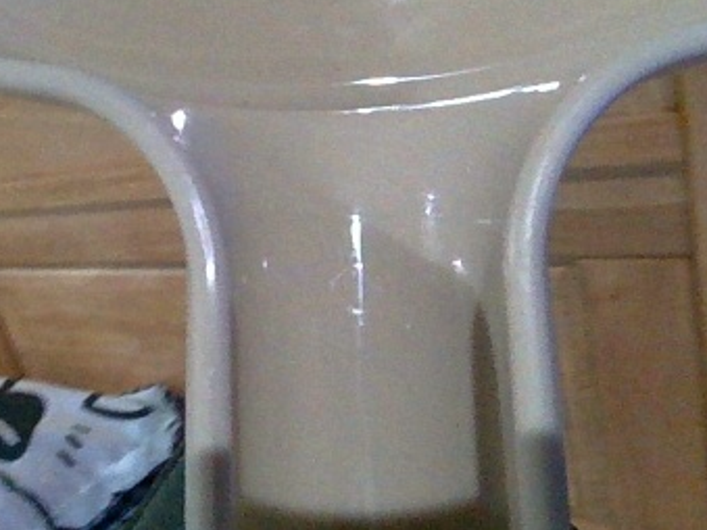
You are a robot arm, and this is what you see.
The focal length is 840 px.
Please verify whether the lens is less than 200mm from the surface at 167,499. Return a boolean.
True
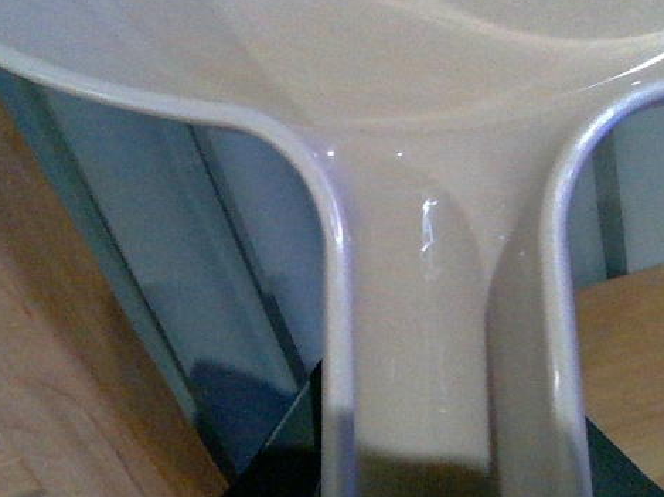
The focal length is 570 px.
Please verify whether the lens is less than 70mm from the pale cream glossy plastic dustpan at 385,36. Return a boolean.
False
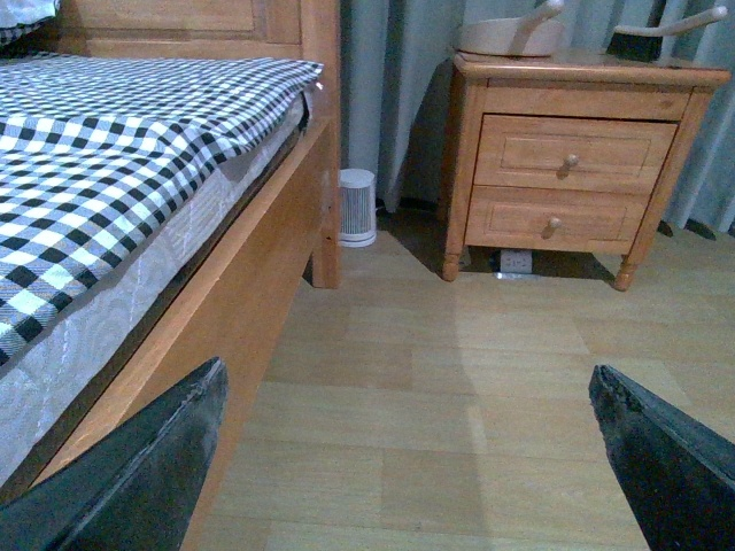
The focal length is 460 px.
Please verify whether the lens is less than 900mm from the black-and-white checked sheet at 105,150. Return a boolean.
True
